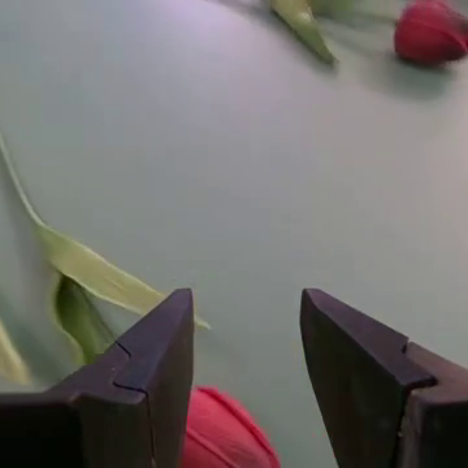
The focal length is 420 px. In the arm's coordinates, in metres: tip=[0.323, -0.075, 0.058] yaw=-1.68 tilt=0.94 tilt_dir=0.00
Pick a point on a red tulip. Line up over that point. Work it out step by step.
Red tulip: pixel (221, 427)
Where the gripper would land: (267, 372)
Offset right in the picture ≈ -0.017 m
Offset up in the picture ≈ -0.021 m
Picture right, in the arm's axes = (cos(yaw), sin(yaw)) = (cos(-1.68), sin(-1.68)) = (-0.109, -0.994)
Picture up, in the arm's axes = (-sin(yaw), cos(yaw)) = (0.994, -0.109)
Move = offset right * picture right + offset up * picture up = -0.017 * (-0.109, -0.994) + (-0.021) * (0.994, -0.109) = (-0.019, 0.019) m
New position = tip + move = (0.323, -0.075) + (-0.019, 0.019) = (0.304, -0.056) m
Distance to move = sqrt((-0.019)^2 + 0.019^2) = 0.027 m
Lined up to begin with (within 0.02 m)? 0.027 >= 0.02, so no
